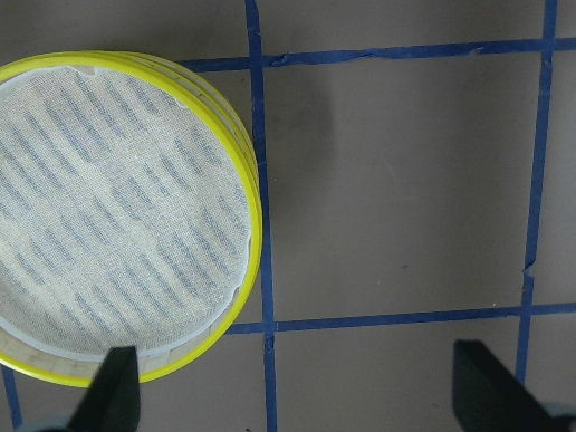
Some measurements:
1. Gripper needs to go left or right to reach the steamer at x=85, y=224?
Left.
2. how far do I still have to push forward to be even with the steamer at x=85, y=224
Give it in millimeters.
207 mm.
